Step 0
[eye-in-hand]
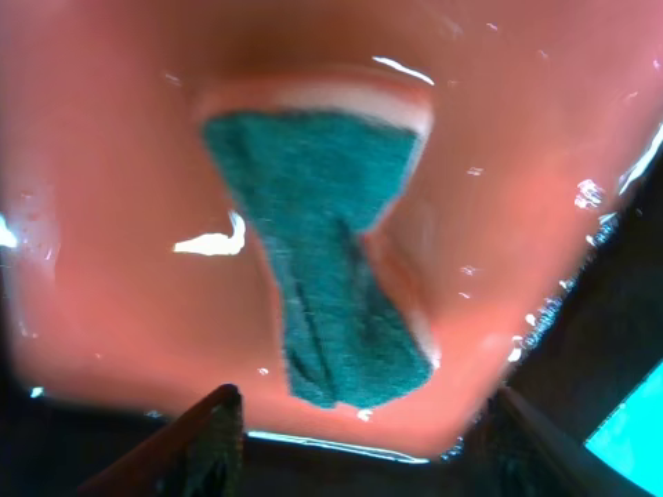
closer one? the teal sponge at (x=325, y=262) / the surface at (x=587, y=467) the surface at (x=587, y=467)
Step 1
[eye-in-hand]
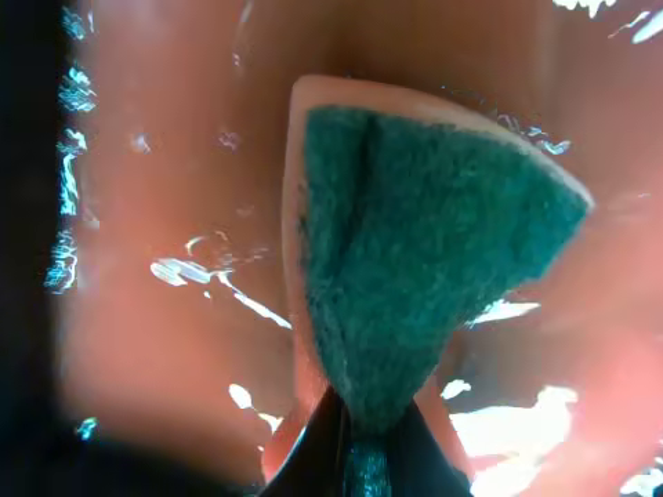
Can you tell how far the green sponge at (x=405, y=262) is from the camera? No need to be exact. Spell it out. eighty millimetres
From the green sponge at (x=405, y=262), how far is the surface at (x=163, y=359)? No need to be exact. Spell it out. eighty-six millimetres
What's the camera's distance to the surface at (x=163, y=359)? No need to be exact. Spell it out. one hundred thirty-three millimetres
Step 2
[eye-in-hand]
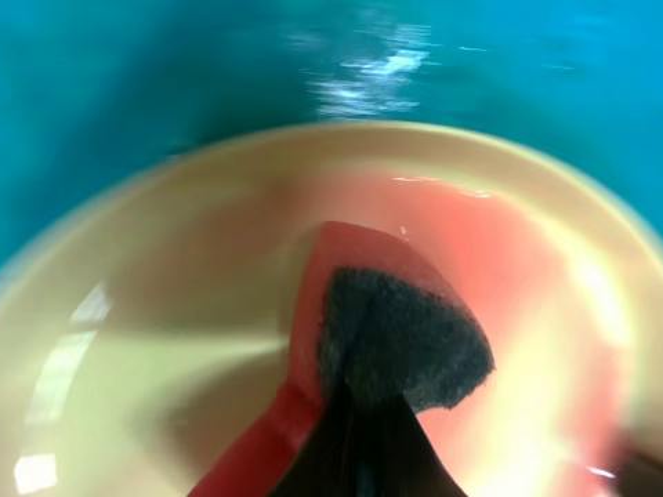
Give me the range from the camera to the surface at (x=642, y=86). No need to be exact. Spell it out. one hundred six millimetres
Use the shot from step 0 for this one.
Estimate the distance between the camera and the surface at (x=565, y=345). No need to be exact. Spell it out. one hundred thirty-six millimetres
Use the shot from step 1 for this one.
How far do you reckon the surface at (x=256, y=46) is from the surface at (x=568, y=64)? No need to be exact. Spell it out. sixty millimetres
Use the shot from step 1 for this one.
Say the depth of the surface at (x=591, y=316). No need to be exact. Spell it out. one hundred four millimetres
